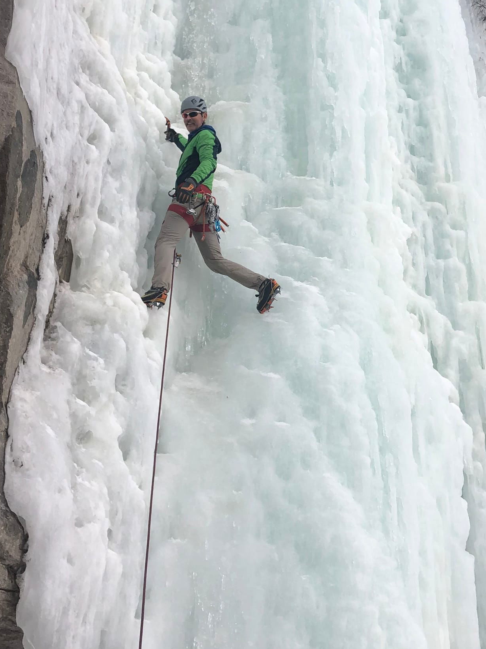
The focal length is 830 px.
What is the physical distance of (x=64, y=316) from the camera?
326 centimetres

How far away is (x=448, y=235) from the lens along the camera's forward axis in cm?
509

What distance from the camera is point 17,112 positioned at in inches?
116

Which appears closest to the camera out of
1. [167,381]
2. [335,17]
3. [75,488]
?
[75,488]

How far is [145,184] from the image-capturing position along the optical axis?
3.99 meters

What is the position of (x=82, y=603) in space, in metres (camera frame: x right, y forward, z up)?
(-0.53, 2.83, -0.93)

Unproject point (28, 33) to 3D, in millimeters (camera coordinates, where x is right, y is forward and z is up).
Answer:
(-783, 3001, 1064)

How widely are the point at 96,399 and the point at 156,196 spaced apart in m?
1.28

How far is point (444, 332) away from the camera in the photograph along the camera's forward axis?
4.84 m

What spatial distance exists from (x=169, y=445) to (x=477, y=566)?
198 centimetres

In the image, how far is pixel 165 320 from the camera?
3.68 metres

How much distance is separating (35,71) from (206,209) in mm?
1033

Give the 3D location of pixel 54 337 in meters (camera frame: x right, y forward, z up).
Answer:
(-0.72, 3.19, -0.05)

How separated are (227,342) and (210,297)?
259mm

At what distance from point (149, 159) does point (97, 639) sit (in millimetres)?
2184

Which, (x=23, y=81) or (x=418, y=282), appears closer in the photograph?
(x=23, y=81)

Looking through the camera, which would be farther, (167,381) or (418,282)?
(418,282)

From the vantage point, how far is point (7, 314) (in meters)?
2.86

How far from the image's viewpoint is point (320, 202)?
167 inches

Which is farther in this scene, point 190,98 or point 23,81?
point 190,98

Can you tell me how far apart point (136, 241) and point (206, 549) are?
4.55 feet

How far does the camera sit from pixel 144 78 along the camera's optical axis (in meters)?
4.14

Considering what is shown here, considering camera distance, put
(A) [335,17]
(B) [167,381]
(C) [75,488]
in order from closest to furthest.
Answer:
(C) [75,488] < (B) [167,381] < (A) [335,17]
